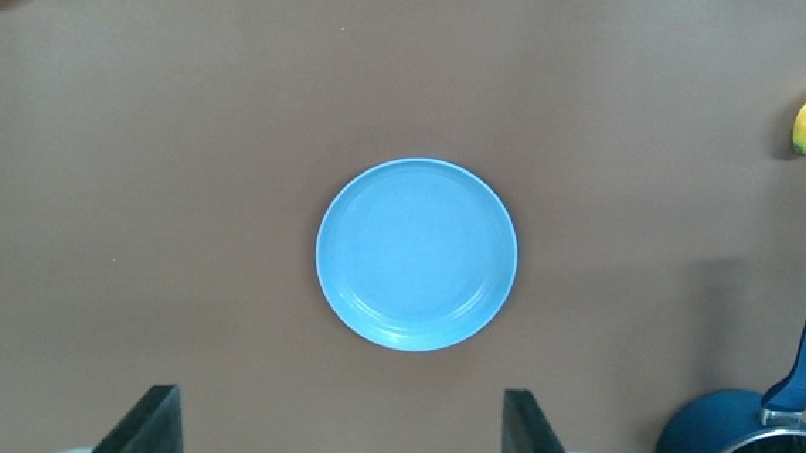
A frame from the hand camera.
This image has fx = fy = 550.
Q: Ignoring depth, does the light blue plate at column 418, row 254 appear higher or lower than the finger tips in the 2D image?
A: Higher
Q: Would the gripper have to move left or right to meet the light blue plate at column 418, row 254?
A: Right
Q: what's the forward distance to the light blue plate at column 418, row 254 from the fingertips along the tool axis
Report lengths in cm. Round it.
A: 39 cm
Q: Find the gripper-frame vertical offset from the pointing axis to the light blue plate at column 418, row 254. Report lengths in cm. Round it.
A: Down by 4 cm
